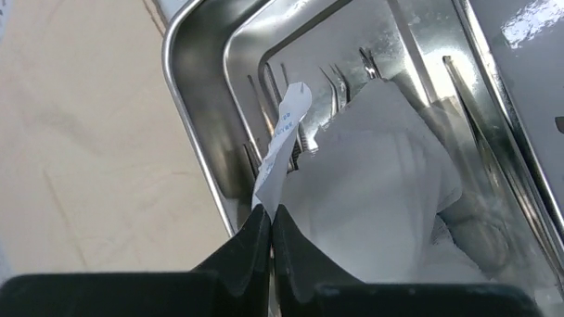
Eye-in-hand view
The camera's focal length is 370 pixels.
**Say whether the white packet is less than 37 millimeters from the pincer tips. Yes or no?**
yes

